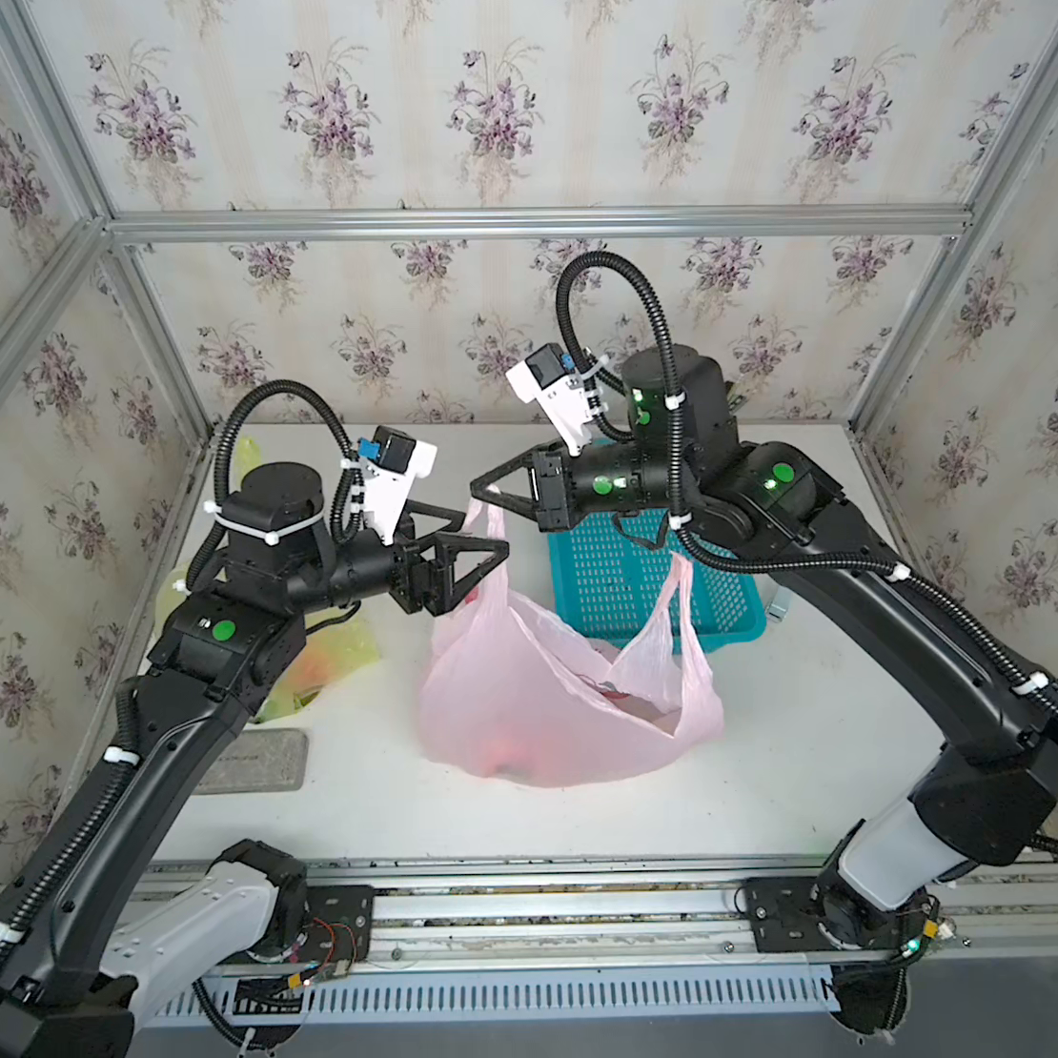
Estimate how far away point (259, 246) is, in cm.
100.7
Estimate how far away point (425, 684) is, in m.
0.706
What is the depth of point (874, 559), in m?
0.458
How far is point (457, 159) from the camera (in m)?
0.927
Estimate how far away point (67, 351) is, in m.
0.900
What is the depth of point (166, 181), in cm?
92.5
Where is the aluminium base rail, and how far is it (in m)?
(437, 918), 0.755 m
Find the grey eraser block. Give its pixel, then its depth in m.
(270, 760), 0.820 m
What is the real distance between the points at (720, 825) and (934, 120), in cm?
91.8
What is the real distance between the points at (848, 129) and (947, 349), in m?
0.369
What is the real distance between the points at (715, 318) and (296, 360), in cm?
68.4
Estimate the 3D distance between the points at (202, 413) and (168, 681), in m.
0.853
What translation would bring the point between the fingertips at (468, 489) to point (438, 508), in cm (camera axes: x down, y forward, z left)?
1.8, 3.7, 3.0
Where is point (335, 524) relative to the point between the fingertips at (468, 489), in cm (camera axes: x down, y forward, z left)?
2.8, -7.6, 9.8
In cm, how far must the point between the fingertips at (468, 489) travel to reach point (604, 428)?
13.3
